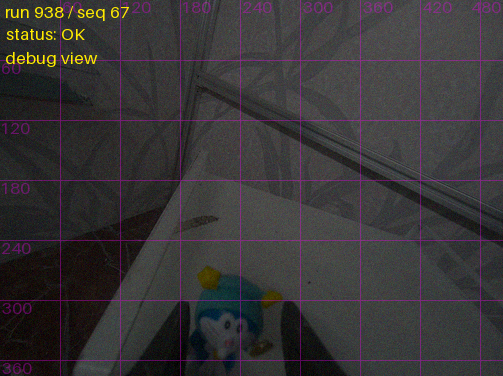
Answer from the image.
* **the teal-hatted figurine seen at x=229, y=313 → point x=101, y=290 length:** 0.472 m
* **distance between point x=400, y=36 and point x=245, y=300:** 0.488 m
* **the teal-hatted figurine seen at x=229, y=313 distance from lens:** 0.079 m
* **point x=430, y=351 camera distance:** 0.154 m
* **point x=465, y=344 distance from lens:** 0.173 m
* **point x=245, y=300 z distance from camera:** 0.082 m
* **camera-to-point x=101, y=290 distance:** 0.409 m
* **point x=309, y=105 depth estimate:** 0.485 m
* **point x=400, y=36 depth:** 0.388 m
